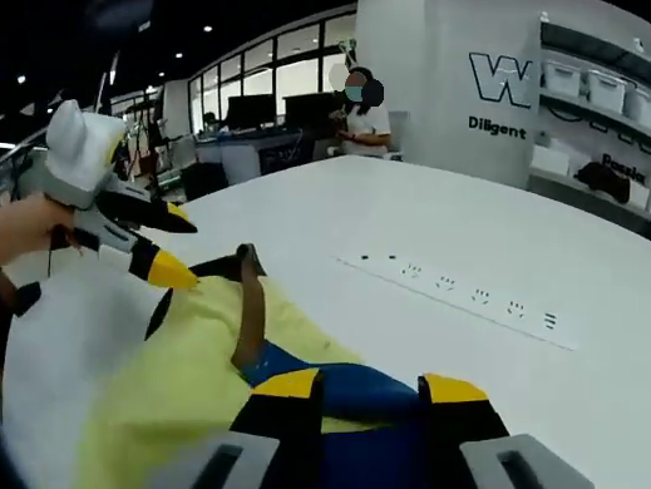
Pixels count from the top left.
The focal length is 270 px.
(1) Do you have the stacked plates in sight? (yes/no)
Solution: no
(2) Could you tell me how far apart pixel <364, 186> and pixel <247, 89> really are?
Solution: The direct distance between pixel <364, 186> and pixel <247, 89> works out to 4.654 m.
